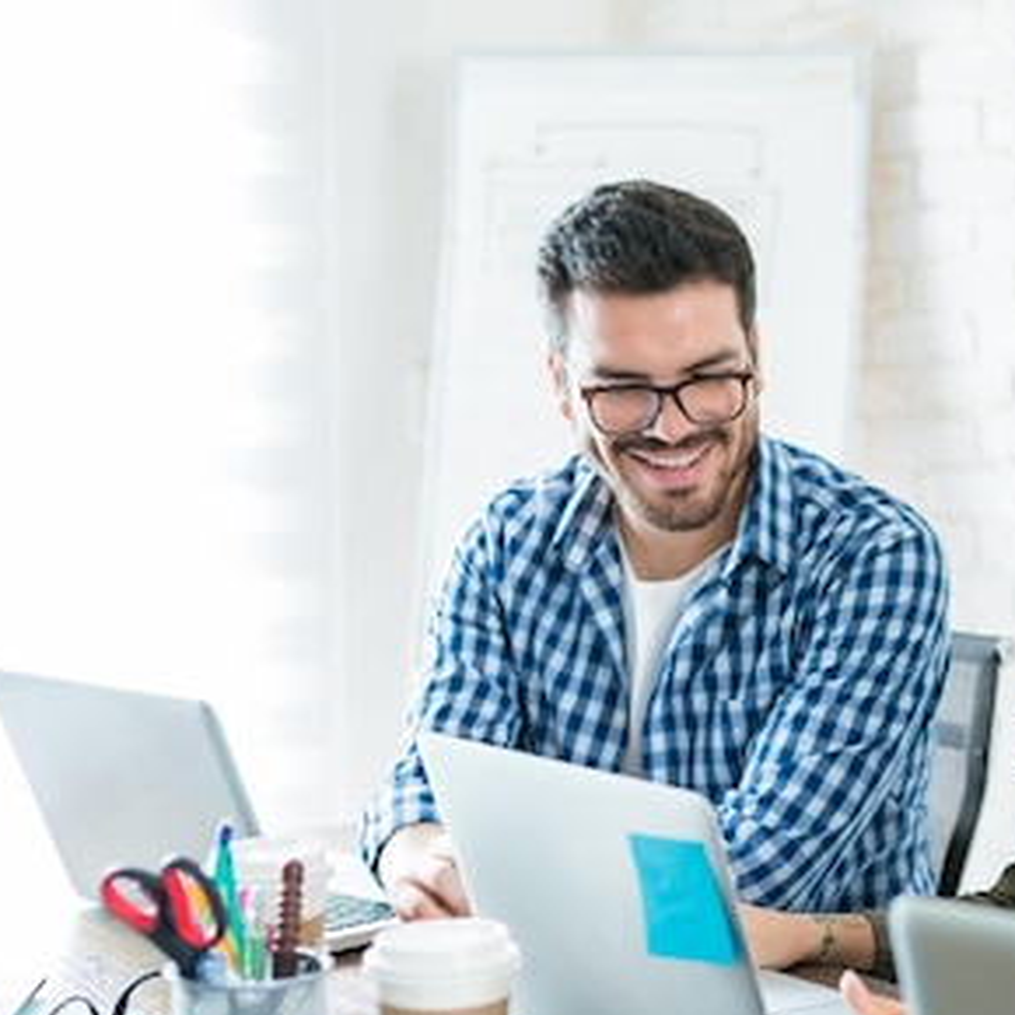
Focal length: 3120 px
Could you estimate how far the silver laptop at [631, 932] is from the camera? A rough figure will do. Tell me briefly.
6 ft.
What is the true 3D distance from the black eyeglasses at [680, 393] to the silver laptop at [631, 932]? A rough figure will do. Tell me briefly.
Around 2 ft.
